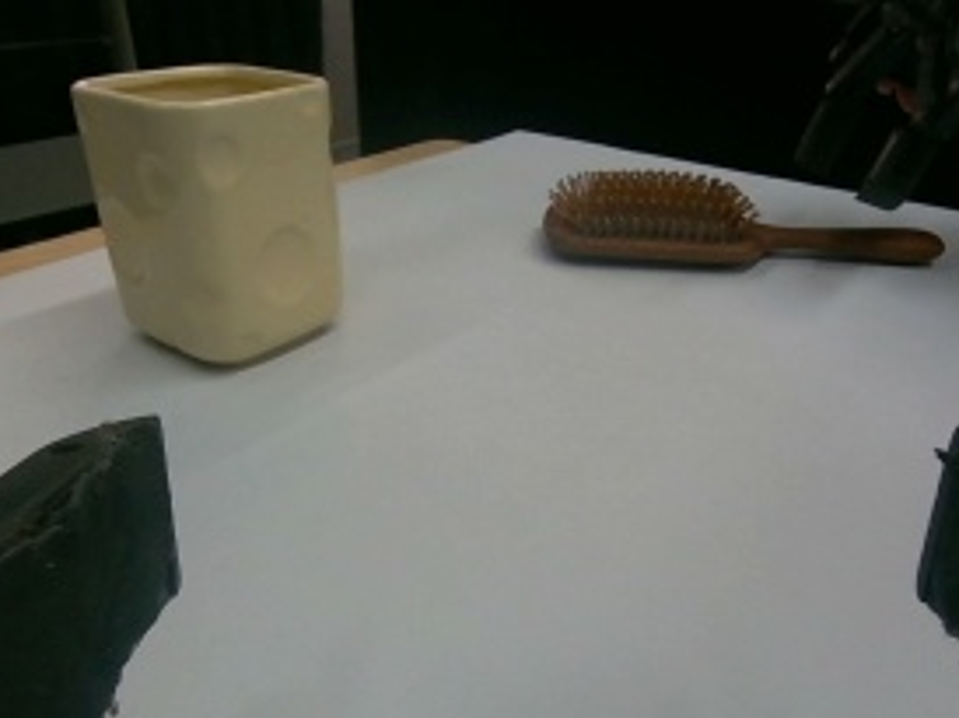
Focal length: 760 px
Input: Confirm or deny: the cup at [204, 138] is wider than 4 centimeters.
Output: Yes.
Input: Looking at this photo, is the cup at [204, 138] or the hairbrush at [628, 215] farther from where the picture was taken?
Output: The hairbrush.
Input: What's the distance from my viewpoint to the brush handle at [911, 246] (centimetres)?
Output: 45.5 centimeters.
